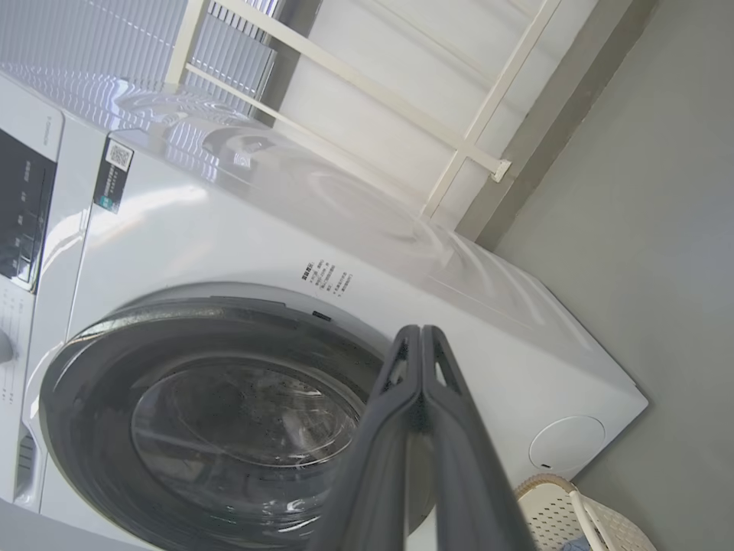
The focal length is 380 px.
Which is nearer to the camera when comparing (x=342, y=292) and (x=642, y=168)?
(x=342, y=292)

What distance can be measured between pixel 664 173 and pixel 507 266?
1.031 ft

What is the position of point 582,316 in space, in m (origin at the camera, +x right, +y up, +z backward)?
(0.391, -0.075, -0.650)

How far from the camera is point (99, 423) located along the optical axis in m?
0.45

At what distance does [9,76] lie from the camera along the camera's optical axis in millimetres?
354

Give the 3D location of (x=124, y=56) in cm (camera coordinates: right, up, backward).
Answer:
(-68.5, 62.1, -111.9)

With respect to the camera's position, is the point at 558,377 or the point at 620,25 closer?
the point at 558,377

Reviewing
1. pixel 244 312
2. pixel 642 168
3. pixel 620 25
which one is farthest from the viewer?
pixel 620 25

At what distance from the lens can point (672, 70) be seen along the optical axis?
0.68 metres

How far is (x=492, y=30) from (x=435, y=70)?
185 millimetres

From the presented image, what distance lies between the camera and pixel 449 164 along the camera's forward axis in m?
1.17

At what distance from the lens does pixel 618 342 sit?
0.55 metres

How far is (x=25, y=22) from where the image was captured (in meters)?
1.09

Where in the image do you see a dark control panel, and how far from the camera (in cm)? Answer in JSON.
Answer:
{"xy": [15, 203], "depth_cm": 38.9}

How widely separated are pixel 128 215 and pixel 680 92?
0.89 metres

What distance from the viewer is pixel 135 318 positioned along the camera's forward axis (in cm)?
37.3

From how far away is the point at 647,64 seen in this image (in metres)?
0.76

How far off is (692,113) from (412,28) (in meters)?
0.74
